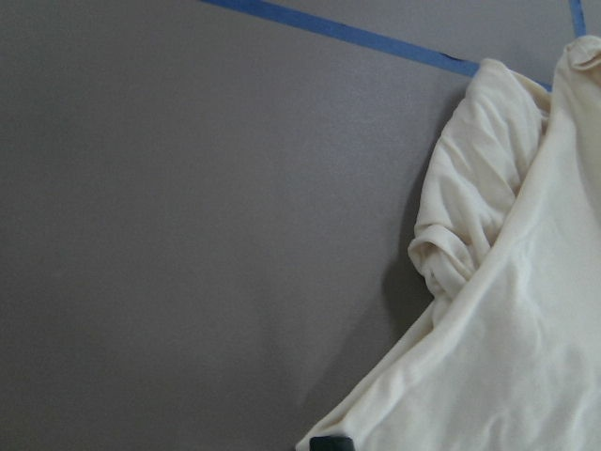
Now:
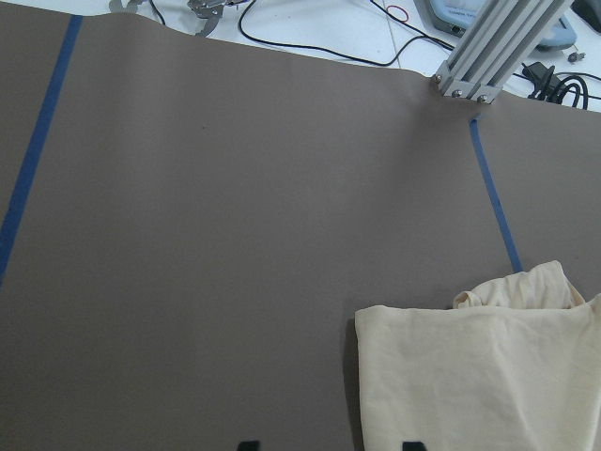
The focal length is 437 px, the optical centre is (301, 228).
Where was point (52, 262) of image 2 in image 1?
out of view
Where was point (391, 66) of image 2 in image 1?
out of view
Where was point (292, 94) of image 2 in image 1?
out of view
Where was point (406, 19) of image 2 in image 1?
out of view
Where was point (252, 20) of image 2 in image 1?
out of view
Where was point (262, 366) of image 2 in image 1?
out of view
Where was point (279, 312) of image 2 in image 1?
out of view
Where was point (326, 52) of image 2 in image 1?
out of view
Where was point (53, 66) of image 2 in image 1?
out of view
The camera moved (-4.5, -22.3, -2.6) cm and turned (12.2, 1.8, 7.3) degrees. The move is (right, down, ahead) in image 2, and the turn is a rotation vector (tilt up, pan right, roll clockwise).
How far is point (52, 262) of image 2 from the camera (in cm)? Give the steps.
In image 1: out of view, so can't triangulate
Depth ~ 28.4 cm
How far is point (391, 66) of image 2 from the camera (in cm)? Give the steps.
In image 1: out of view, so can't triangulate
Depth ~ 66.3 cm
